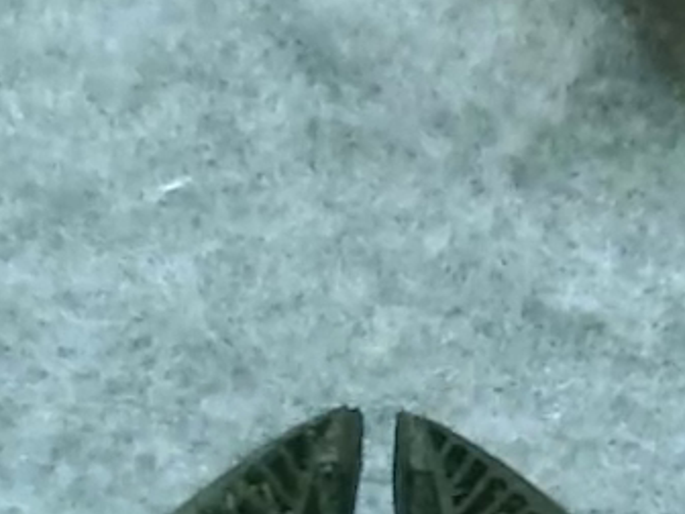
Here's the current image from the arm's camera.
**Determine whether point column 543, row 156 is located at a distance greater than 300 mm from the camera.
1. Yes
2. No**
2.

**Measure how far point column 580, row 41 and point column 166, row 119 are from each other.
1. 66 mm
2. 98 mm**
1.

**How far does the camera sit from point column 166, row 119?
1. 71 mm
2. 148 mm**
2.

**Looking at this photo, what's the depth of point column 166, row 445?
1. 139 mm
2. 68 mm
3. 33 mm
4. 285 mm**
1.

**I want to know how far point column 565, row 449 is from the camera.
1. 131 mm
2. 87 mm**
1.

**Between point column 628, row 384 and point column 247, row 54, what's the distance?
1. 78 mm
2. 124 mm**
1.

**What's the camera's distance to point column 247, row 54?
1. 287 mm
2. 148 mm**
2.

